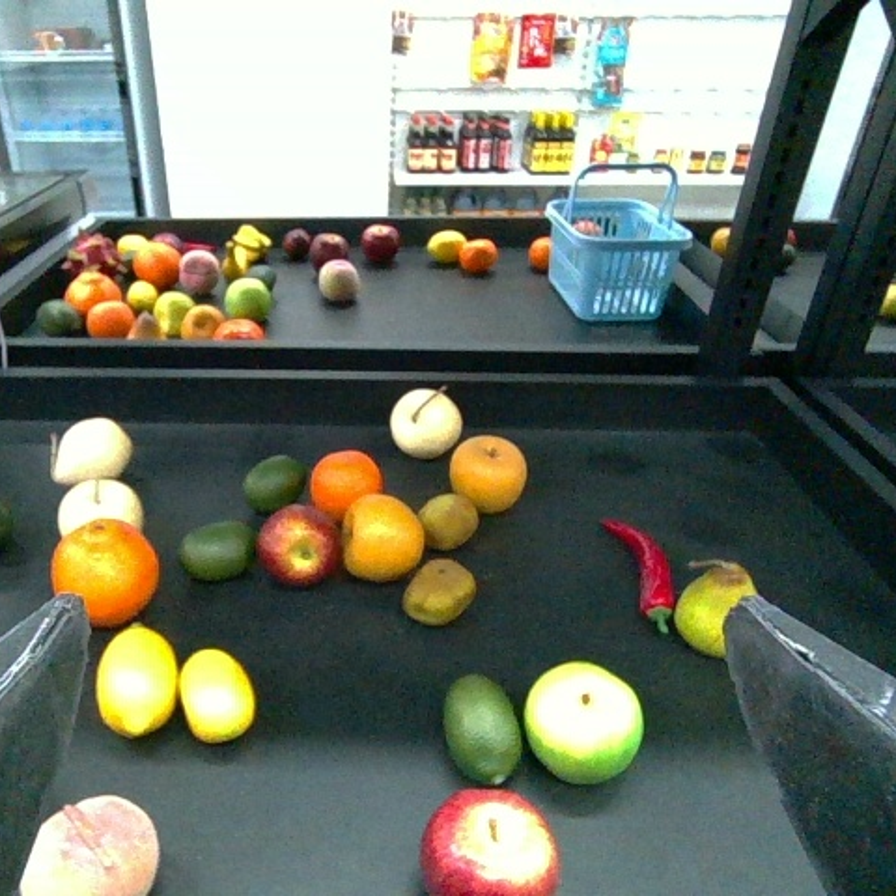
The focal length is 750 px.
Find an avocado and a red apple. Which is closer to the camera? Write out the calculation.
Avocado: at (484, 725), depth ≈ 56.1 cm
Red apple: at (490, 846), depth ≈ 46.3 cm
Compare the depths: 46.3 < 56.1
Closer: red apple
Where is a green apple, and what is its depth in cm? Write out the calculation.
Position in the image: (583, 721)
Opposite edges: (542, 764), (624, 682)
Apparent size = √((624 − 542)² + (764 − 682)²) = 116 px
Physical size ≈ 9.0 cm
Distance = focal length × physical size ÷ apparent size = 750 × 9.0 ÷ 116 = 58.2 cm
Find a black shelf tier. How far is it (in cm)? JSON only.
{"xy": [305, 805], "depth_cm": 55.0}
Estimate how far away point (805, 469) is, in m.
0.908
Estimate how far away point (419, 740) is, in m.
0.599
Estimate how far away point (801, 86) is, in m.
0.867
